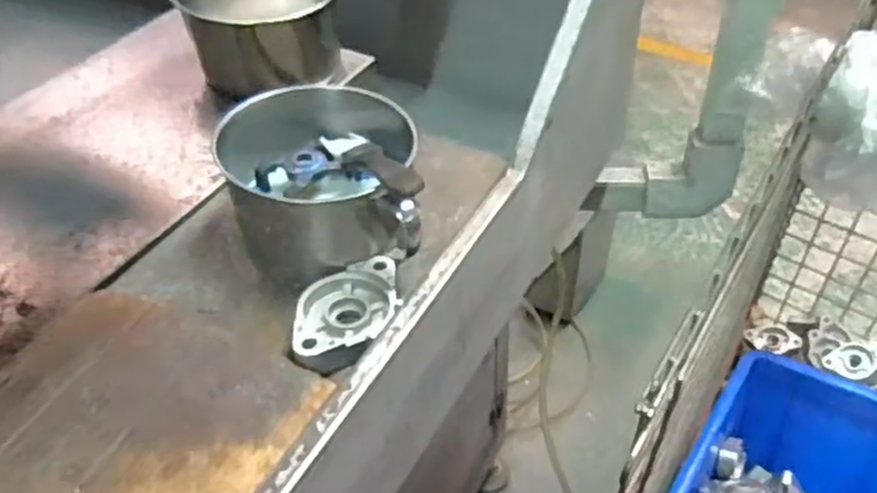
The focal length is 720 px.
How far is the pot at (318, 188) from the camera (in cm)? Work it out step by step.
Edges: (224, 180), (422, 181)
Real size ≈ 14.3 cm
Size in the image = √((422 - 224)² + (181 - 180)²) = 198 px
Depth = focal length · real size / size in the image = 720 · 14.3 / 198 = 52.0 cm
